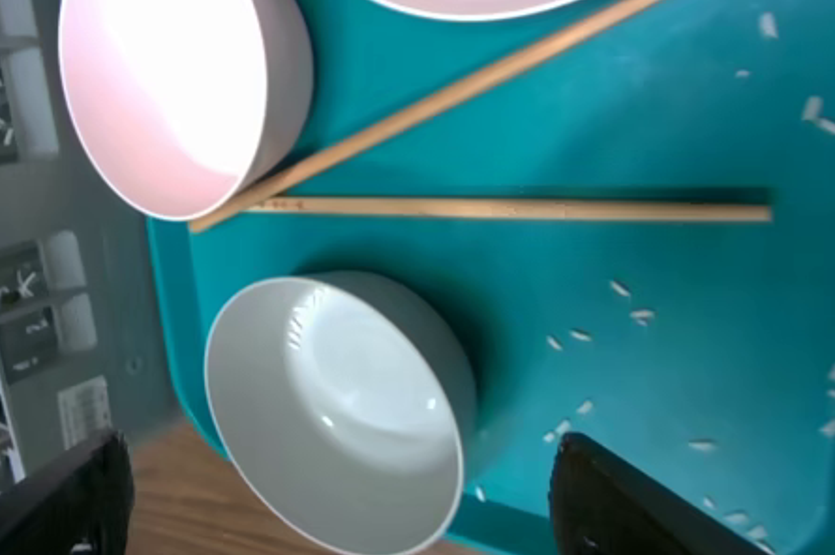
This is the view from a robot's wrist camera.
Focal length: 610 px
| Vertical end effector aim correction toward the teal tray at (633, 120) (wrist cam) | Up |
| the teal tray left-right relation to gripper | Right |
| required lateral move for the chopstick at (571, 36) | Right |
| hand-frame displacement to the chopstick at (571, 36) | Right by 2.9 in, then up by 2.0 in, then forward by 5.2 in |
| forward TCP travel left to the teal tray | 4.7 in |
